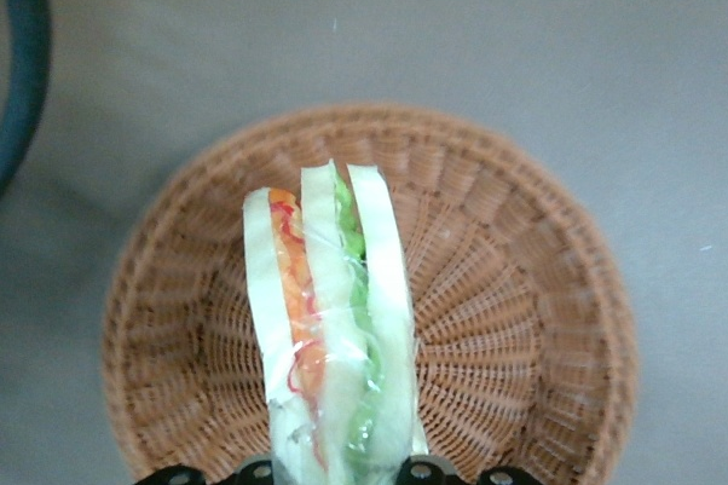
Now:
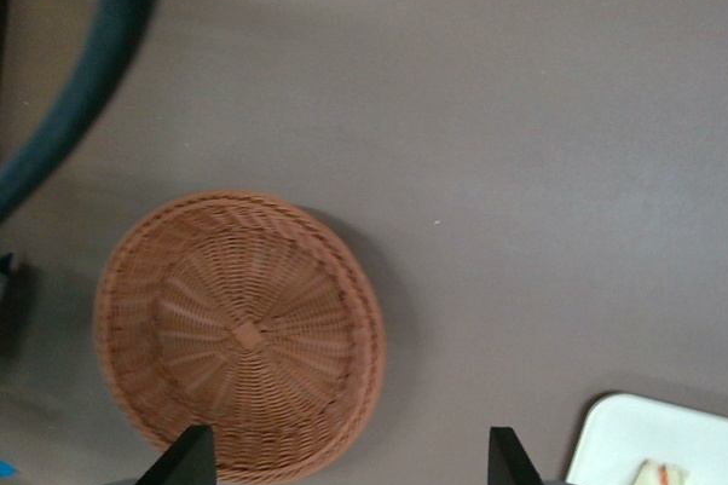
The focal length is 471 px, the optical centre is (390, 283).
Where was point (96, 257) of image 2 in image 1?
[119, 173]
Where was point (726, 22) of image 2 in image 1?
out of view
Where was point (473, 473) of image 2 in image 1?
out of view
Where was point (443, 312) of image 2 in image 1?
[671, 382]
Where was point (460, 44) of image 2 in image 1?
out of view
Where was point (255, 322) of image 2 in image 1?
hidden
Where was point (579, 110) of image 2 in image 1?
out of view
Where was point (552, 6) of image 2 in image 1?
out of view
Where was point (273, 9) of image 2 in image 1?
out of view
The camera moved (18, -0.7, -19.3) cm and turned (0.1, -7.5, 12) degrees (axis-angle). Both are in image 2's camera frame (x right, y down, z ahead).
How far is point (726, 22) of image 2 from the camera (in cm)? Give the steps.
In image 1: out of view, so can't triangulate
Depth ≈ 39.9 cm
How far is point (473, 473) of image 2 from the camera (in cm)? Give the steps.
In image 1: out of view, so can't triangulate
Depth ≈ 49.7 cm
